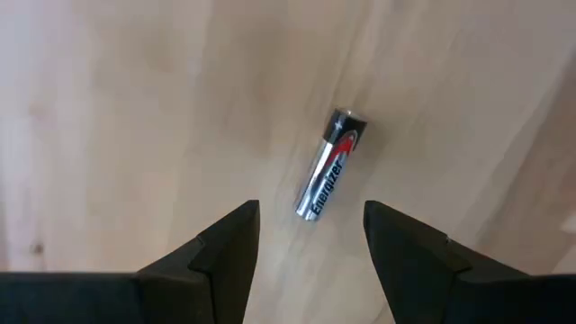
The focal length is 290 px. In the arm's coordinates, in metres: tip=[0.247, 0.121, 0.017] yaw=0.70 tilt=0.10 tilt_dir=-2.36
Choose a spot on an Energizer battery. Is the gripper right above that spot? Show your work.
Energizer battery: pixel (329, 165)
Where the gripper would land: (317, 189)
Error right in the image ≈ 0.005 m
Error up in the image ≈ 0.012 m
Image right, in the arm's axes = (cos(yaw), sin(yaw)) = (cos(0.70), sin(0.70)) = (0.765, 0.644)
Image up, in the arm's axes = (-sin(yaw), cos(yaw)) = (-0.644, 0.765)
Move = error right × image right + error up × image up = 0.005 × (0.765, 0.644) + 0.012 × (-0.644, 0.765) = (-0.004, 0.012) m
Target = tip + move = (0.247, 0.121) + (-0.004, 0.012) = (0.243, 0.133) m
Length of the move = √((-0.004)² + 0.012²) = 0.013 m
Lined up (within 0.02 m)? 0.013 < 0.02, so yes
